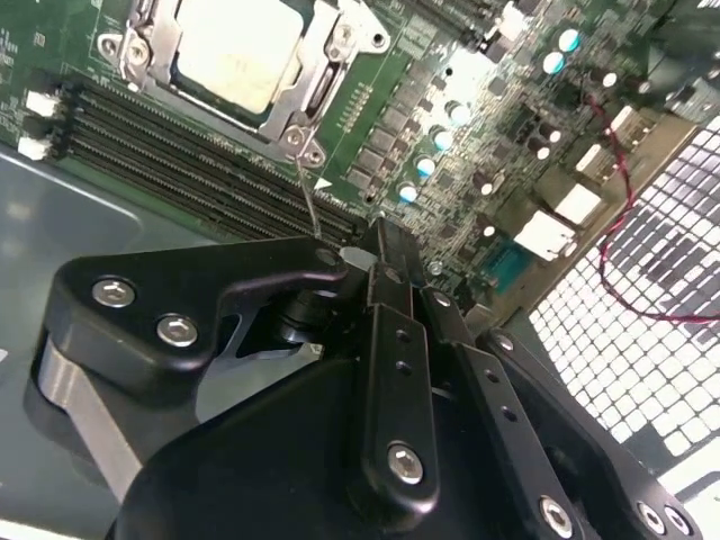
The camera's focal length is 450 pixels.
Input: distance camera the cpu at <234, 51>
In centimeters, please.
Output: 17.7 cm
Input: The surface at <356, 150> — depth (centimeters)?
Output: 20.6 cm
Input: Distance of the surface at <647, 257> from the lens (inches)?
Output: 6.4 in
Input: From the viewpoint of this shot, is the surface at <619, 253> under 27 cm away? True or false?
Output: true
